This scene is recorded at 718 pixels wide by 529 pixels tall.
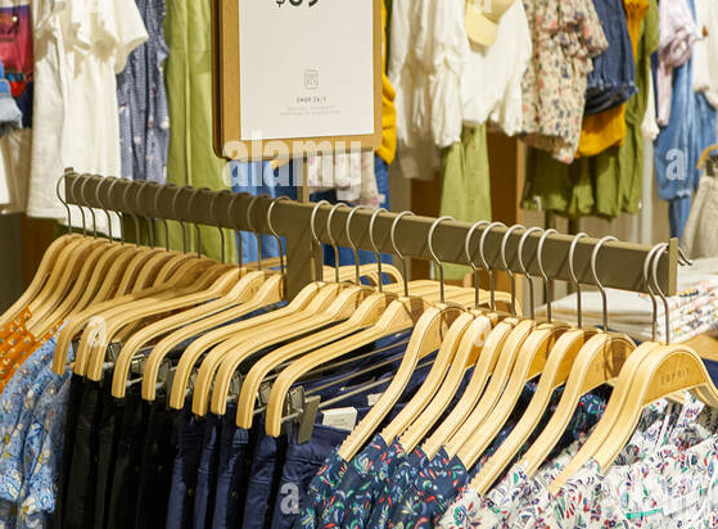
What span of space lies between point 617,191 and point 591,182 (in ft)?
0.36

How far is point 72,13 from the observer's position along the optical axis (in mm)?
2941

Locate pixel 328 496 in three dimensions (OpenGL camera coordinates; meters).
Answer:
(-0.03, -0.24, -1.25)

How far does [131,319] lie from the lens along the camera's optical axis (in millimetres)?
1539

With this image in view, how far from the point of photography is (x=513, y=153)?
5.07m

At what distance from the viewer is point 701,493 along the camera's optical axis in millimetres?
1298

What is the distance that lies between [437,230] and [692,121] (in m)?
4.30

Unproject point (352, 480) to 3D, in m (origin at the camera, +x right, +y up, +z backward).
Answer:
(-0.01, -0.23, -1.25)

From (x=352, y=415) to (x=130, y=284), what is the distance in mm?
502

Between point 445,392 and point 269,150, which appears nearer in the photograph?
point 445,392

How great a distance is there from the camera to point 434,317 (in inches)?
56.7

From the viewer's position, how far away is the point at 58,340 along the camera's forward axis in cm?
156

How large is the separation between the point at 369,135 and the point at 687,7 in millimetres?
3910

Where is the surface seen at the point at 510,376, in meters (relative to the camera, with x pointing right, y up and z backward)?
(0.17, -0.13, -1.35)

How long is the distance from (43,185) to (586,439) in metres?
2.06

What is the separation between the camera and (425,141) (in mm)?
4212

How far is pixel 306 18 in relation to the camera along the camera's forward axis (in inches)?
65.8

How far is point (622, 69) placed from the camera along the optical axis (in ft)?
15.8

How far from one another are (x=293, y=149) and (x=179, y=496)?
540 millimetres

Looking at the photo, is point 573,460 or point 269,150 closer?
point 573,460
